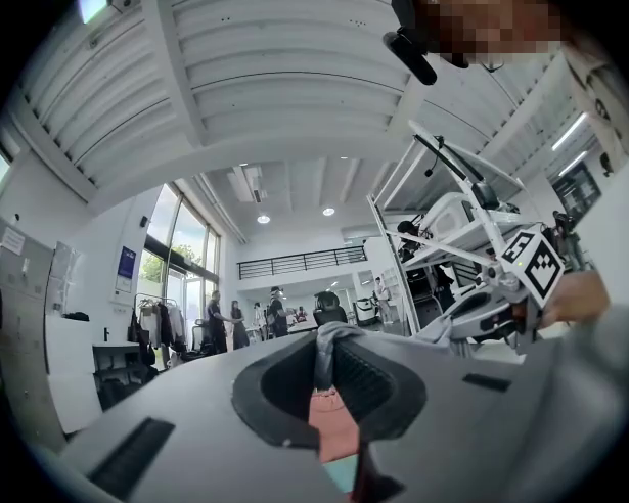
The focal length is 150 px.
What is the direct line distance between the point at (388,310) and the point at (275,212) (cm)? Answer in JSON.
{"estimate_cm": 621}
Is it the point at (354,123) or the point at (306,248) that's closer to the camera? Answer in JSON.
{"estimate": "point at (354,123)"}
Need depth of the point at (261,262) from the camera. Use cm. Answer in JSON.
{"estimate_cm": 686}
